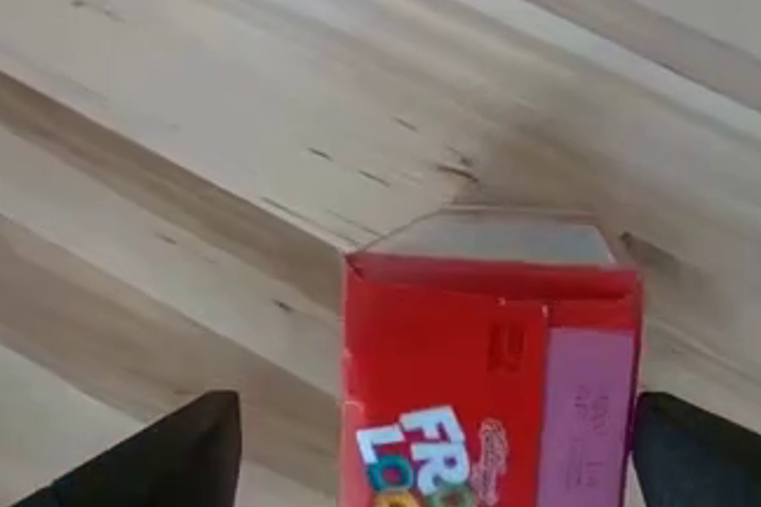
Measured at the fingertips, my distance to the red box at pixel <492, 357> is 13 millimetres.
